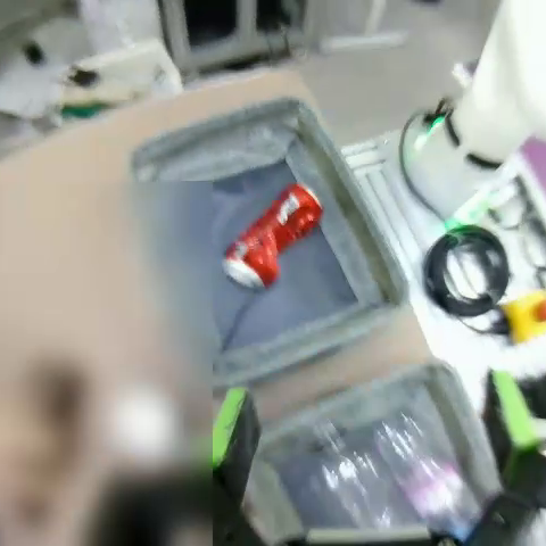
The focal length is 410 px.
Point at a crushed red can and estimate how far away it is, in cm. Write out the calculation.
Pixel: (292, 215)
Edges: (236, 280), (315, 197)
Span in pixels = √((315 − 236)² + (280 − 197)²) = 115 px
Physical span ≈ 12.3 cm
Depth = focal length × physical span / span in pixels = 410 × 12.3 / 115 = 43.9 cm
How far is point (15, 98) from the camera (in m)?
1.33
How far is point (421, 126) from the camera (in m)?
0.70
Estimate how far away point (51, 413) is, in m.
0.39
